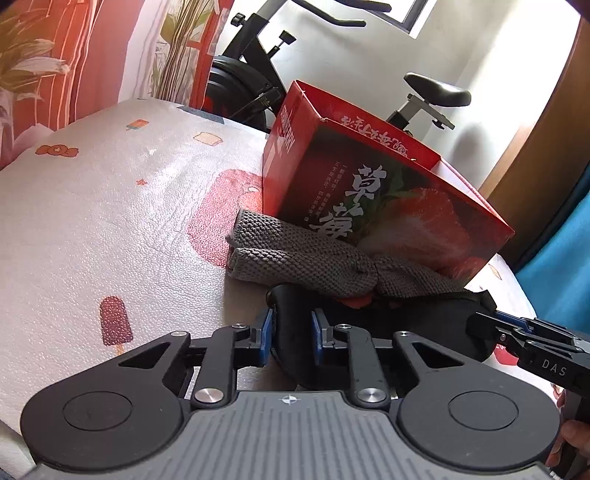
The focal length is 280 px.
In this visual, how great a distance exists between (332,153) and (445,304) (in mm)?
169

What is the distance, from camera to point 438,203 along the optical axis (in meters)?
0.245

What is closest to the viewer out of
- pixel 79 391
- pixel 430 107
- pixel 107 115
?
pixel 79 391

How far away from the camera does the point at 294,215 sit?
0.247 meters

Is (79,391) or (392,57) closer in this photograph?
(79,391)

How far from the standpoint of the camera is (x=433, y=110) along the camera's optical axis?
2.579 feet

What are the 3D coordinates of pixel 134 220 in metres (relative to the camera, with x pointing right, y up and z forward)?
(-0.138, 0.025, 0.218)

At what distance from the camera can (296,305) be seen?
16.9 centimetres

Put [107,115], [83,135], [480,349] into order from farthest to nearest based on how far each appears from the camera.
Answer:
[107,115] → [83,135] → [480,349]

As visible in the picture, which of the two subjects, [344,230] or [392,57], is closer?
[344,230]

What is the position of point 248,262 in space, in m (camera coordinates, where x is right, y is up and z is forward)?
(-0.029, -0.009, 0.189)

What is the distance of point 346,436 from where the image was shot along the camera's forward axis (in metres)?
0.046

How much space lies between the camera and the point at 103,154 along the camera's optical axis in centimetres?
26.2

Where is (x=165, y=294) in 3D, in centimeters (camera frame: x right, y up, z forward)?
(-9.0, -3.3, 18.3)

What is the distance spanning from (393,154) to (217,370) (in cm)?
20.9

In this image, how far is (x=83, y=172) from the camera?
22.7 centimetres

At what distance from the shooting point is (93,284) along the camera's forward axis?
159mm

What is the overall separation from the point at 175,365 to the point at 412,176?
0.762ft

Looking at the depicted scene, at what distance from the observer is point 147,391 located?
56mm

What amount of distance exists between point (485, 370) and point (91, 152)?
1.262 ft

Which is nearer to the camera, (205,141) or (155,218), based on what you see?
(155,218)

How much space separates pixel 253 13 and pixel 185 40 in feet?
1.144

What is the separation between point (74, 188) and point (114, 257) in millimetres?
107
